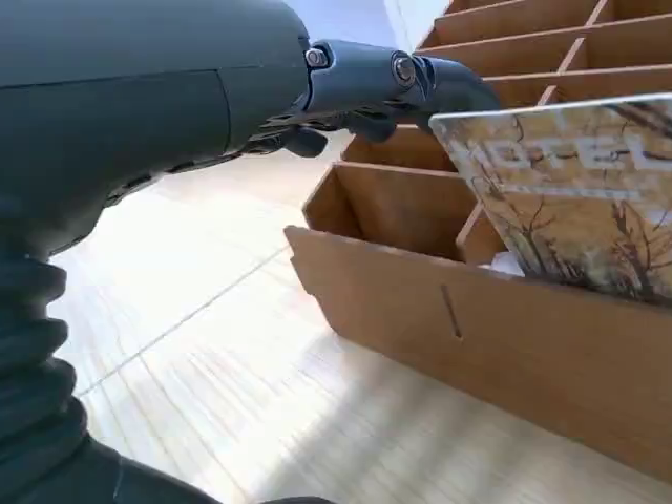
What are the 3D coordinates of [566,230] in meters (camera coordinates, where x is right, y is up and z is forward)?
(0.057, 0.005, 0.109)

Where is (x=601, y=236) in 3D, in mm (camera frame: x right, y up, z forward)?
(62, 4, 102)

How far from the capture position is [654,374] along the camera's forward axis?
0.116m

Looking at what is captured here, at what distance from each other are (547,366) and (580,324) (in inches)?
1.06

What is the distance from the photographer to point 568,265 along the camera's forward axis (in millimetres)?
120

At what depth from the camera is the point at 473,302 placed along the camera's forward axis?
6.14 inches

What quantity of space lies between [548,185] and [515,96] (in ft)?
0.362

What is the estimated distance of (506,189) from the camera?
0.111 meters

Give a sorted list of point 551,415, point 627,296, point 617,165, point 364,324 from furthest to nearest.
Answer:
1. point 364,324
2. point 551,415
3. point 627,296
4. point 617,165

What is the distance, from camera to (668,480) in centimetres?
13.5

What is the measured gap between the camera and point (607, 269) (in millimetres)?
110

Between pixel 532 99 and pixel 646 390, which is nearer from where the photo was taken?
pixel 646 390

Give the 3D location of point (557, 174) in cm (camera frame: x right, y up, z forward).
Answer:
(4.8, 1.7, 9.5)

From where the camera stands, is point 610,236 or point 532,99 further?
point 532,99

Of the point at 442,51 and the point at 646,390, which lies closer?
the point at 646,390

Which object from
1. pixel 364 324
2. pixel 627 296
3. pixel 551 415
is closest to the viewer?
pixel 627 296

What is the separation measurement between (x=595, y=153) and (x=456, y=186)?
0.328 feet

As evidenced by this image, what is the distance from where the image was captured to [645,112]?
6.9 cm

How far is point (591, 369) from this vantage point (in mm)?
132

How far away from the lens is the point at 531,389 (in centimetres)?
16.0

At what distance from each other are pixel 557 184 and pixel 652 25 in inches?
4.47

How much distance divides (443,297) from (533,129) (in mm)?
89

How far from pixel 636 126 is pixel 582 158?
0.046 ft
